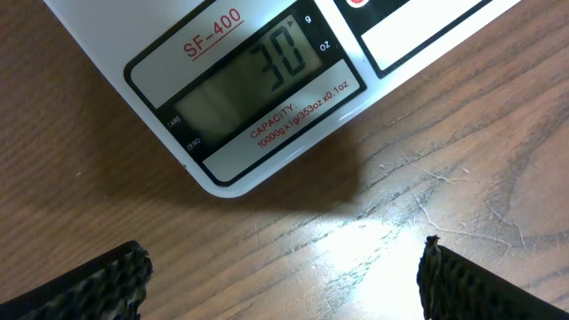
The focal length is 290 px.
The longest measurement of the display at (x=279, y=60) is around 2.0 inches.
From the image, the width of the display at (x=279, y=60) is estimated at 0.8 inches.
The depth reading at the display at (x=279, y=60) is 4.0 inches.
